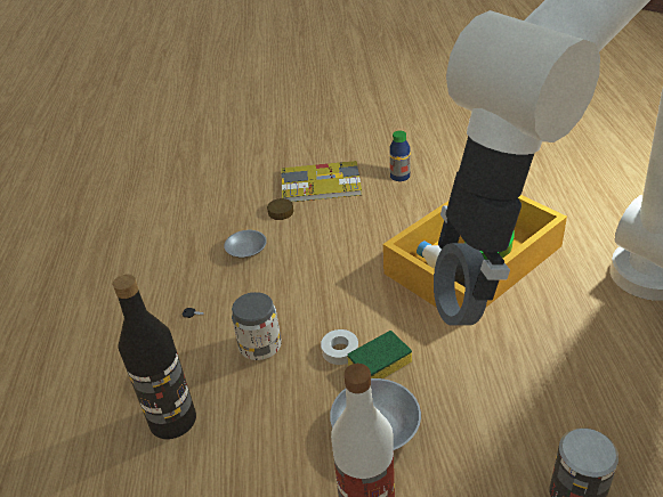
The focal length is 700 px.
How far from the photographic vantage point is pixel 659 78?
188.7cm

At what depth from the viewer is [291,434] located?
1089 mm

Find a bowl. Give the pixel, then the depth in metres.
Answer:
[245, 244], 1.456 metres

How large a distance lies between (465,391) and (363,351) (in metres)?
0.18

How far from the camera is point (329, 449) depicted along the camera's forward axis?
106.4 centimetres

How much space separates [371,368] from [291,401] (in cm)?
14.1

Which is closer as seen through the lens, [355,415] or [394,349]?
[355,415]

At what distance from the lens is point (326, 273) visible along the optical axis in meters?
1.38

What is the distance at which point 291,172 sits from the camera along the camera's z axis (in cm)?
163.3

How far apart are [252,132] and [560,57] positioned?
1.26 metres

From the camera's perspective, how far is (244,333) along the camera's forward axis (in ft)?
3.83

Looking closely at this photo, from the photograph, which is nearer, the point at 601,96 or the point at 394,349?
the point at 394,349

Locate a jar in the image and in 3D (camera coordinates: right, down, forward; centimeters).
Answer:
[256,326], at (-12.5, 13.0, 115.9)

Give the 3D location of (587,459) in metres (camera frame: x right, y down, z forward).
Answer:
(0.328, 0.271, 0.895)

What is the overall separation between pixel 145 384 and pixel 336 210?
65.1cm

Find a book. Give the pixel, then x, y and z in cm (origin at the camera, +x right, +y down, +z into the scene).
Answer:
[321, 181], at (-2.4, -15.2, 159.5)

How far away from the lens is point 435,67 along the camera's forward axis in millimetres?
2032

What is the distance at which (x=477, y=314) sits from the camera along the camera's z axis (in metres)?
0.81

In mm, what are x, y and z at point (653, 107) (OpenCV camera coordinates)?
(820, -359, 1769)
